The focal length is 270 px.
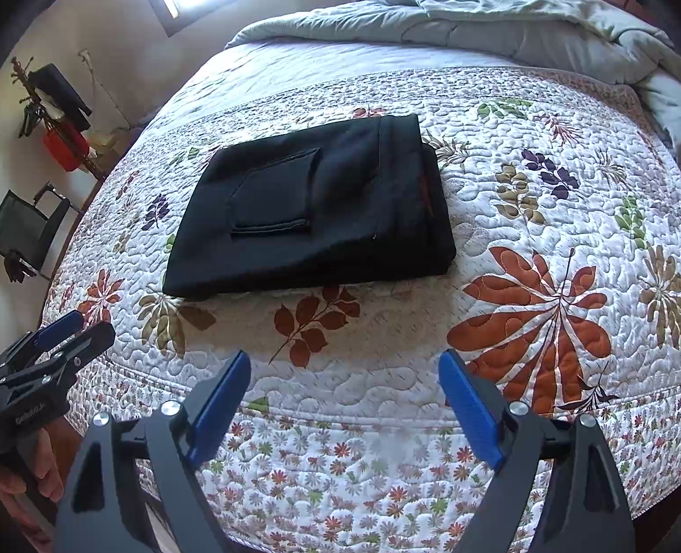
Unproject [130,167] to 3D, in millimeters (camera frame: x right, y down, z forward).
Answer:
(-613, -321, 572)

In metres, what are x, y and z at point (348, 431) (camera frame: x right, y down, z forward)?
(0.006, 0.125, 0.195)

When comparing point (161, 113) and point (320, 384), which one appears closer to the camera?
point (320, 384)

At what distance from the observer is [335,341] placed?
0.748ft

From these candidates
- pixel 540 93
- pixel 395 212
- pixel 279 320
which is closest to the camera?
pixel 395 212

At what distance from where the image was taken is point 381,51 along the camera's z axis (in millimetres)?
578

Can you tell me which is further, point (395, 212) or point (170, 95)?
point (170, 95)

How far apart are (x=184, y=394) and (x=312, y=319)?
17.0 cm

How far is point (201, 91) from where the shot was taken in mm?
752

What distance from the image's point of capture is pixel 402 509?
0.151m

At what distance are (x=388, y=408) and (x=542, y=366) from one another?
13.5 centimetres

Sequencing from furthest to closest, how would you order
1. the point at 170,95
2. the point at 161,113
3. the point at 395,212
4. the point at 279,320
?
the point at 170,95 → the point at 161,113 → the point at 279,320 → the point at 395,212

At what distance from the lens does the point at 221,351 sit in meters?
0.250

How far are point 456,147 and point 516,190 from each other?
0.325 ft

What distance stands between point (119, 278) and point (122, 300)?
0.051 meters

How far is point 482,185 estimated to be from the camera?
25.7cm

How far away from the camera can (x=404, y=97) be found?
39.6 cm

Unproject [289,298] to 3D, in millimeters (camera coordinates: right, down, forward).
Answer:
(-49, 21, 256)

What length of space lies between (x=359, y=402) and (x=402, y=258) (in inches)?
4.75

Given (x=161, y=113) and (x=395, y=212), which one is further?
(x=161, y=113)

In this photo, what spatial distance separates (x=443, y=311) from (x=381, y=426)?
0.107m

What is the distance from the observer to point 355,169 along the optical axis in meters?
0.229

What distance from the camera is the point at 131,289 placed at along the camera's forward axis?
32.2cm
